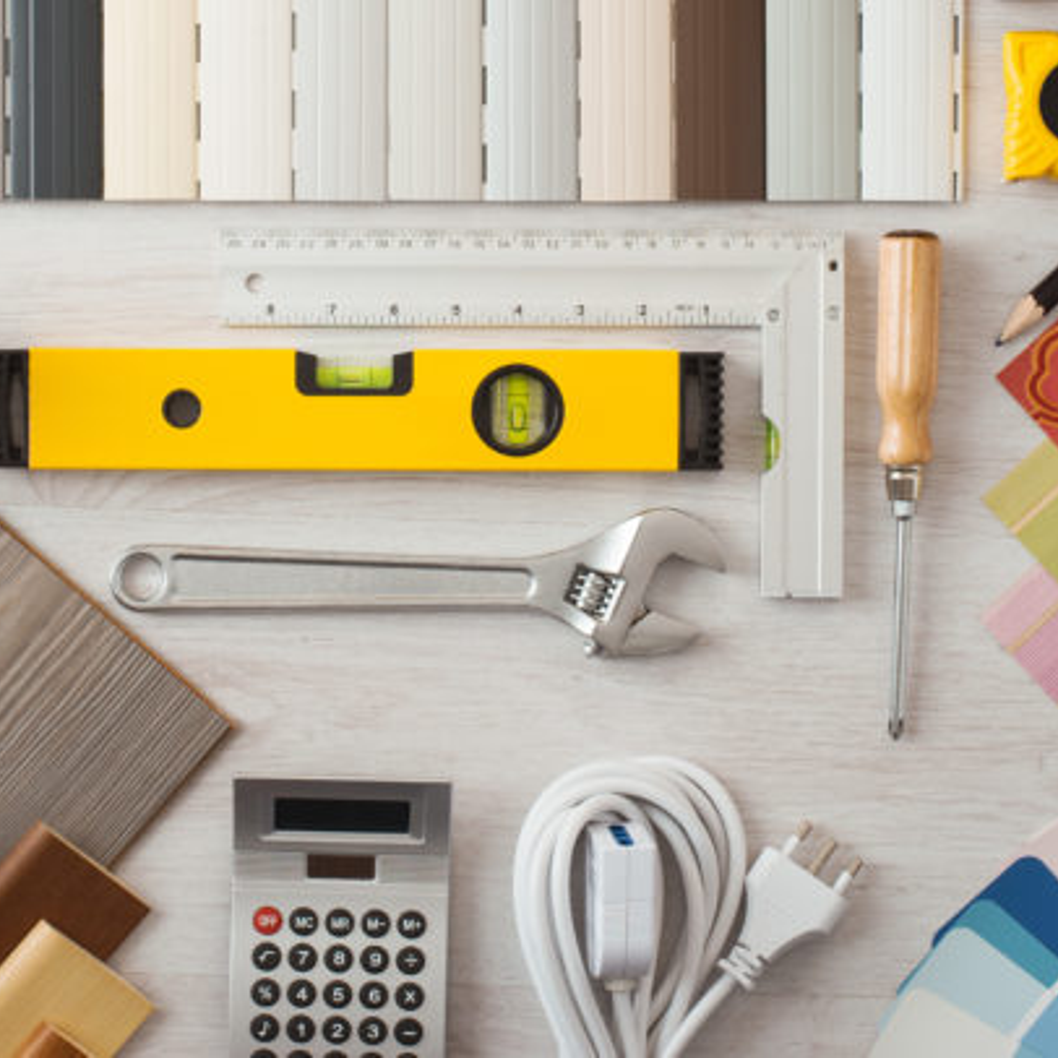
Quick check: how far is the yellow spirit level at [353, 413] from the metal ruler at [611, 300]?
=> roughly 11.1 centimeters
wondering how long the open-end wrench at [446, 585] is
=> roughly 23.9 centimeters
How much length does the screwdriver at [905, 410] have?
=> roughly 19.1 centimeters
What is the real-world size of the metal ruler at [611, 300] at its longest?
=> roughly 24.8 centimeters
